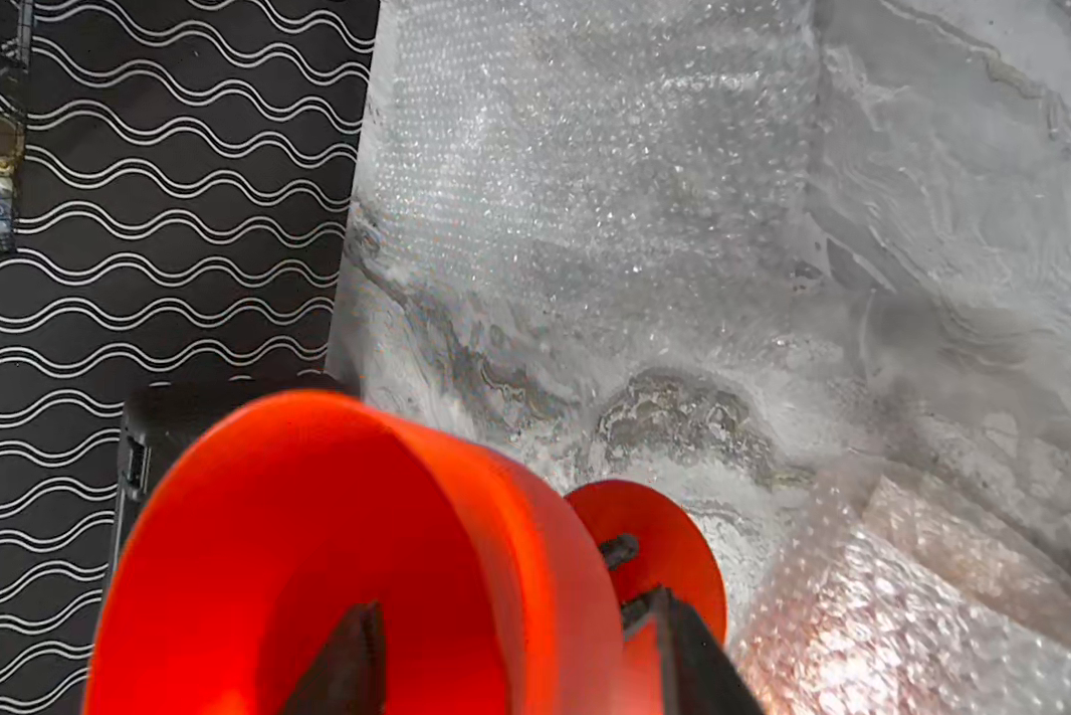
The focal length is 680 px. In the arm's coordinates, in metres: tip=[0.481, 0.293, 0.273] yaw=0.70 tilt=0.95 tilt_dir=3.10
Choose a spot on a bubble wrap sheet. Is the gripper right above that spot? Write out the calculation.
Bubble wrap sheet: at (944, 682)
Where the gripper would land: (990, 456)
Offset right in the picture ≈ -0.018 m
Offset up in the picture ≈ -0.083 m
Picture right, in the arm's axes = (cos(yaw), sin(yaw)) = (cos(0.70), sin(0.70)) = (0.765, 0.644)
Picture up, in the arm's axes = (-sin(yaw), cos(yaw)) = (-0.644, 0.765)
Move = offset right × picture right + offset up × picture up = -0.018 × (0.765, 0.644) + (-0.083) × (-0.644, 0.765) = (0.040, -0.075) m
Target = tip + move = (0.481, 0.293) + (0.040, -0.075) = (0.521, 0.218) m
Length of the move = √(0.040² + (-0.075)²) = 0.085 m
Lined up (within 0.02 m)? 0.085 ≥ 0.02, so no
